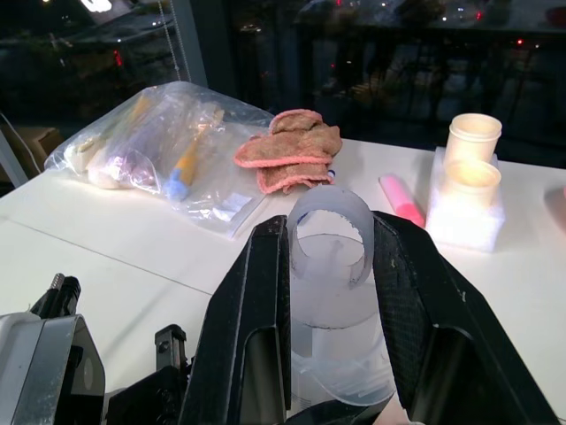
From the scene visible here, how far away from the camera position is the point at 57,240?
18.88 inches

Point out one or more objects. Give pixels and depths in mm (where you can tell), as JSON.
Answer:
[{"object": "cloth", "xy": [292, 150], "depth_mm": 522}, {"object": "plunger", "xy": [329, 235]}]

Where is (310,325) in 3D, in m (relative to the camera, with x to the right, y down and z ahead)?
(0.010, 0.034, 0.105)

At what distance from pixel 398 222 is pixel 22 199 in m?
0.65

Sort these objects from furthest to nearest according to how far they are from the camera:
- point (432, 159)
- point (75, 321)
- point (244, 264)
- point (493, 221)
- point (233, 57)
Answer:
point (233, 57)
point (432, 159)
point (493, 221)
point (75, 321)
point (244, 264)

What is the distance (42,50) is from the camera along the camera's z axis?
107.9 centimetres

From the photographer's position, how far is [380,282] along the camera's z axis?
0.08 metres

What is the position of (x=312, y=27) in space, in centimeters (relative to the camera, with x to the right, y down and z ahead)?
(9.6, -49.9, 95.3)

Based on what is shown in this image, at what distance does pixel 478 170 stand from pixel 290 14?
2.528ft

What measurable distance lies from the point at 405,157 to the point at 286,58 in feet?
2.01

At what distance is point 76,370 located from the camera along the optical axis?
10.2cm

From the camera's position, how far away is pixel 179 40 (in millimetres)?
898

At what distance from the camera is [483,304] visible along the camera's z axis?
6.2 cm

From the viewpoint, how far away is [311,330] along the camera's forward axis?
109 millimetres

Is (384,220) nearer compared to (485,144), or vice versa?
(384,220)

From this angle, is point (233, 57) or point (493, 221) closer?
point (493, 221)

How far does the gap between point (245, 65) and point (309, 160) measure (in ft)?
2.38

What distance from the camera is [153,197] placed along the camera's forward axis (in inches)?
21.07
